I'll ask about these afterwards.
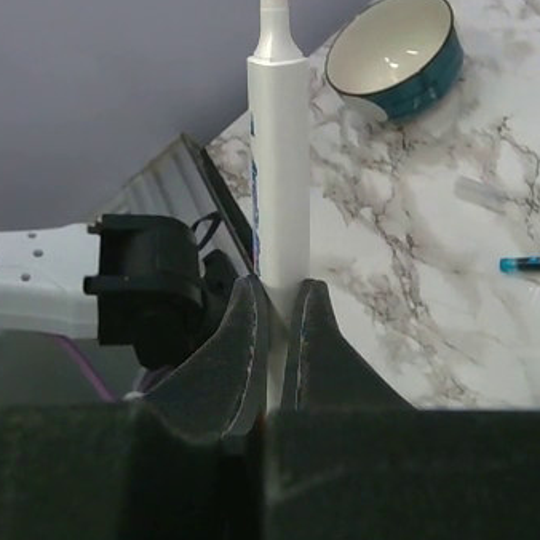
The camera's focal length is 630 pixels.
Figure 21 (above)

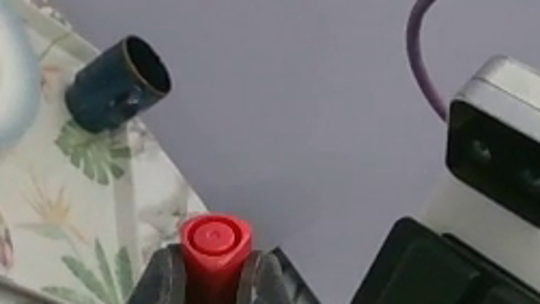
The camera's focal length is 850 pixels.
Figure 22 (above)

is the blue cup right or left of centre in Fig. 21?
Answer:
right
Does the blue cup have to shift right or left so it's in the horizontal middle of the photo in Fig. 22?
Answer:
right
